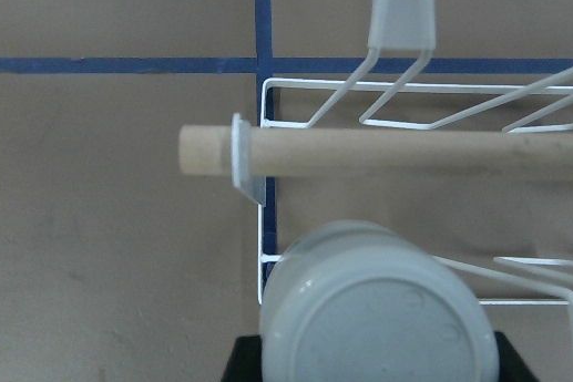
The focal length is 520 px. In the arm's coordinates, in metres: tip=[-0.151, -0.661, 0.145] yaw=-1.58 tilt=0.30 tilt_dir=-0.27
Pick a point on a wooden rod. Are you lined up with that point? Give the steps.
Wooden rod: pixel (279, 151)
Going straight down, the gripper lands at: (368, 358)
Offset right in the image ≈ -0.026 m
Offset up in the image ≈ 0.058 m
Image right, in the arm's axes = (cos(yaw), sin(yaw)) = (cos(-1.58), sin(-1.58)) = (-0.009, -1.000)
Image up, in the arm's axes = (-sin(yaw), cos(yaw)) = (1.000, -0.009)
Move = offset right × image right + offset up × image up = -0.026 × (-0.009, -1.000) + 0.058 × (1.000, -0.009) = (0.058, 0.025) m
Target = tip + move = (-0.151, -0.661) + (0.058, 0.025) = (-0.093, -0.636) m
Distance to move = √(0.058² + 0.025²) = 0.063 m
Lined up (within 0.02 m)? 0.063 ≥ 0.02, so no
